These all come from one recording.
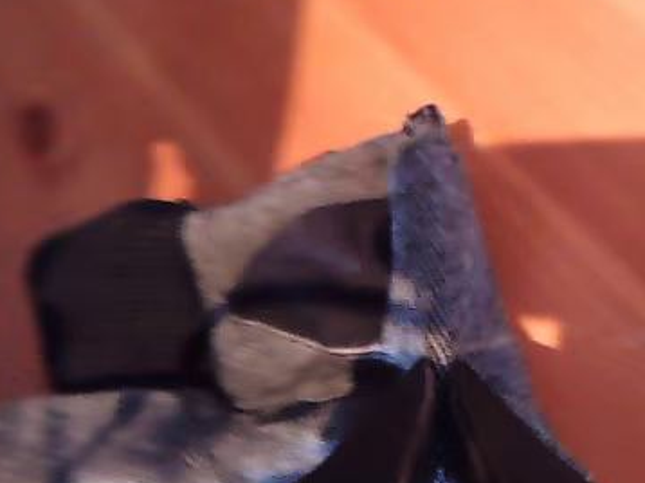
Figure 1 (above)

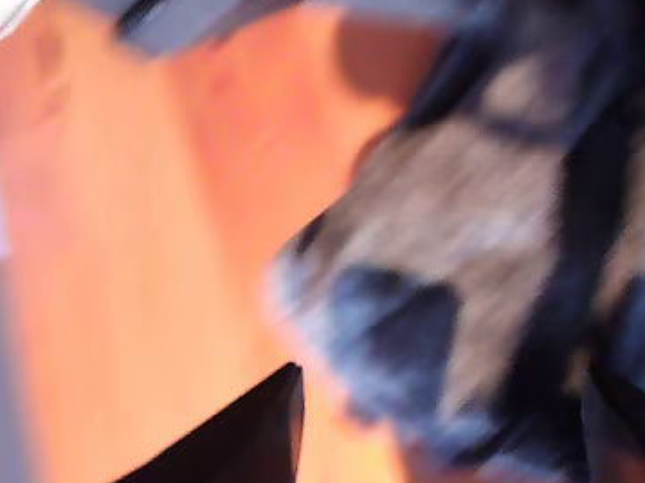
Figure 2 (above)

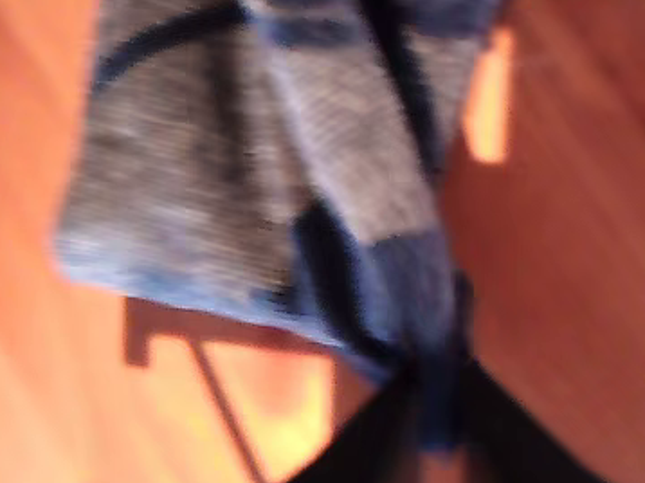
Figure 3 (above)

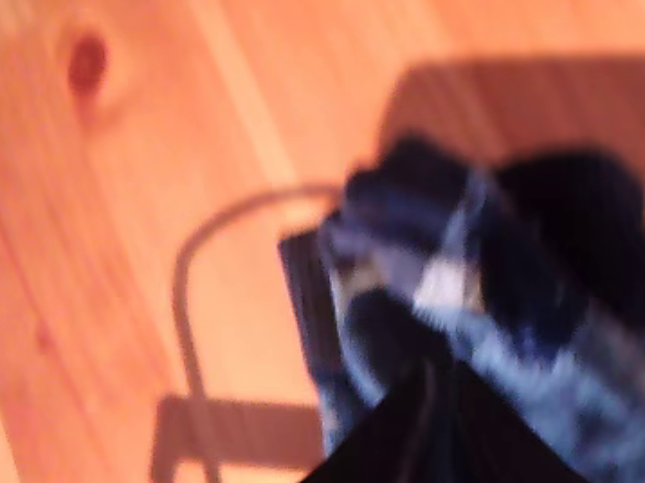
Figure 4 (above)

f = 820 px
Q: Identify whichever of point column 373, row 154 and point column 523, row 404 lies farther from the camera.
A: point column 373, row 154
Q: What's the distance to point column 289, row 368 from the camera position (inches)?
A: approx. 7.5 inches
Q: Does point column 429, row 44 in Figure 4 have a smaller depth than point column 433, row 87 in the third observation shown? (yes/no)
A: no
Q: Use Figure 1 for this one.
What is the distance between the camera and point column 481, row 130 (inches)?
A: approx. 7.0 inches
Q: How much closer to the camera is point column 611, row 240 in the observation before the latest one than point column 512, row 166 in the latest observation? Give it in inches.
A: 0.9 inches
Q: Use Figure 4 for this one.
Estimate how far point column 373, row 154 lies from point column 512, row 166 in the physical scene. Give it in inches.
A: approx. 1.5 inches
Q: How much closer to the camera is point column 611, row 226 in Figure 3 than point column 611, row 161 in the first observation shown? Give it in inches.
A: 0.9 inches
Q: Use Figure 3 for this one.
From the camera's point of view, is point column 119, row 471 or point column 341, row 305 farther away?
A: point column 119, row 471
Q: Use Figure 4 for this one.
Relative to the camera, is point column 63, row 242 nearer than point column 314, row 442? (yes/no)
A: no
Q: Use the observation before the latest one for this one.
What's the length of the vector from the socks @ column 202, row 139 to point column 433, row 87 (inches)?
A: approx. 1.6 inches
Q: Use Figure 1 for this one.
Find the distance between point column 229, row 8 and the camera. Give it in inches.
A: approx. 8.6 inches
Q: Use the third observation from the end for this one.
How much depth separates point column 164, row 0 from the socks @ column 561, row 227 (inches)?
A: approx. 1.1 inches
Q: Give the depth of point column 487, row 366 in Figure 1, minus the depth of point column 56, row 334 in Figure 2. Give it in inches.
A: -4.8 inches
